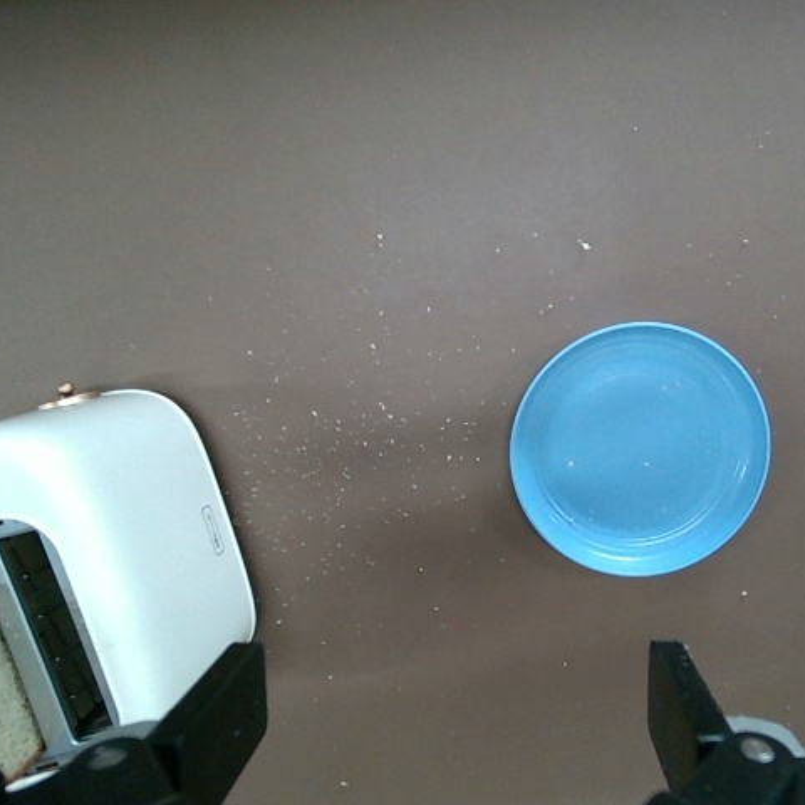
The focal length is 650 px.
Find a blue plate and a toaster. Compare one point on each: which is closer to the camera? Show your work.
Blue plate: at (641, 428), depth ≈ 50.8 cm
Toaster: at (98, 540), depth ≈ 36.1 cm
Depths: 36.1 < 50.8
Closer: toaster
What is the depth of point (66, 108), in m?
0.469
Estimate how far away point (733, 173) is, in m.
0.486
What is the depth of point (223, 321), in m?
0.495
